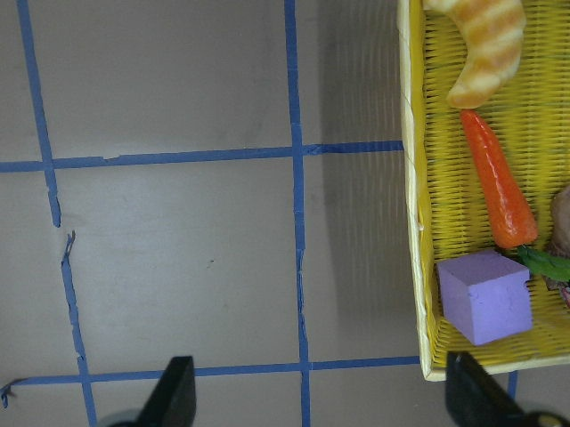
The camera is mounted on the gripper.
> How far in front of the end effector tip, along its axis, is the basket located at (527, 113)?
0.250m.
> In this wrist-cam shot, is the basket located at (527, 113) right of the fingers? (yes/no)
Yes
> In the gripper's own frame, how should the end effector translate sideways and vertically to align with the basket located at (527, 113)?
Right: 0.221m and up: 0.133m.
